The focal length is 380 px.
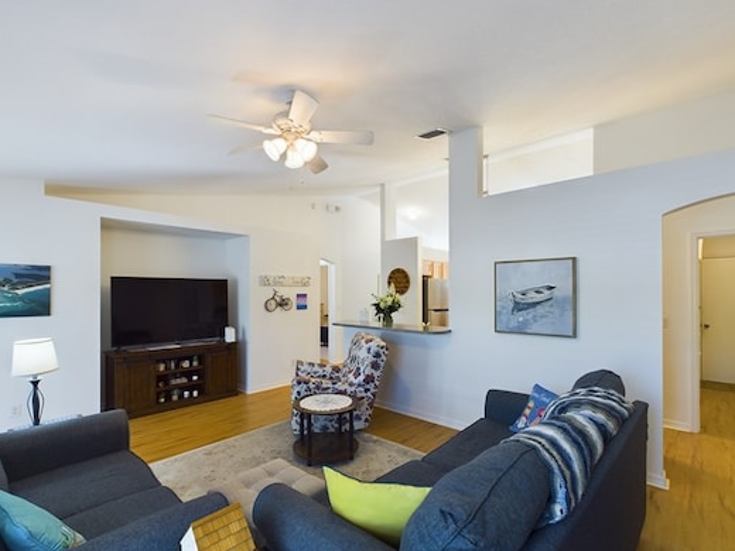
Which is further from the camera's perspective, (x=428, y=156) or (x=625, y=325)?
(x=428, y=156)

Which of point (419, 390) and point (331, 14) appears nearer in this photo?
point (331, 14)

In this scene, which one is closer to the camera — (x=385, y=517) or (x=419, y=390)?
(x=385, y=517)

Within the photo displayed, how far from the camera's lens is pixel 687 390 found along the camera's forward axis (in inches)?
156

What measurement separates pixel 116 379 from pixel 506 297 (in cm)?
426

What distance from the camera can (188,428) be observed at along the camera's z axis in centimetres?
391

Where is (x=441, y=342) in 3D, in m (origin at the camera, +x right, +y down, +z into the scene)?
(0.80, 0.73, 4.18)

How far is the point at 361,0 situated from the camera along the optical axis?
1.74 metres

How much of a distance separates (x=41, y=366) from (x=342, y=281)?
5.42 meters

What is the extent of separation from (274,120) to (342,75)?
1.74 feet

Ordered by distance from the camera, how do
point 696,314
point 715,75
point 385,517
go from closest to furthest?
point 385,517 < point 715,75 < point 696,314

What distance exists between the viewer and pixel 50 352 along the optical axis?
2.59 m

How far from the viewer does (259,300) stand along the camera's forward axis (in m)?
5.42

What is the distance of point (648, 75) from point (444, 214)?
4.92 metres

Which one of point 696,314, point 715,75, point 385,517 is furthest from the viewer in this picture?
point 696,314

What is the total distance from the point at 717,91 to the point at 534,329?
256cm

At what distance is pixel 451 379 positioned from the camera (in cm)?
408

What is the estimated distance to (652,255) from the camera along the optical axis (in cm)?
298

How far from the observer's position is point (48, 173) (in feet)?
11.3

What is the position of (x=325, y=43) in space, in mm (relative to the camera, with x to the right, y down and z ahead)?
(-228, -1246, 2033)

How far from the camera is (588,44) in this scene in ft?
7.71

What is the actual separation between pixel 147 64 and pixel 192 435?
3.29m

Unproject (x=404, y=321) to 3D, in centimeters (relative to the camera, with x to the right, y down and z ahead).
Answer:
(61, 77, 638)
